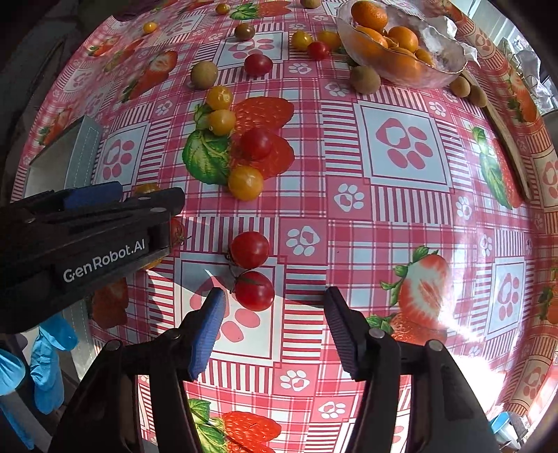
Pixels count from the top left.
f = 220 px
[request] which is nearer, the red tomato at column 254, row 291 or the surface at column 113, row 291
[reply] red tomato at column 254, row 291
[request] If you stretched a string from the red tomato at column 254, row 291 straight to the surface at column 242, row 388, how long would it be? Measure in inches. Just the number.
[reply] 3.2
[request] I'd like the distance from the camera to the surface at column 398, row 271. Measure in inches. Just the number.
[reply] 4.8
[request] Checking: how far is the surface at column 259, row 204 from the surface at column 330, row 356? Measure in inches. Just the number.
[reply] 4.3
[request] Give me the depth of the surface at column 367, row 135. Measure in inches. Just the number.
[reply] 5.2
[request] Work out how far the surface at column 248, row 416 is from the surface at column 398, row 271. Measure in inches. Just the number.
[reply] 6.0
[request] Tell me the distance from the camera to the surface at column 330, row 356. Measure in inches. Just the number.
[reply] 4.8
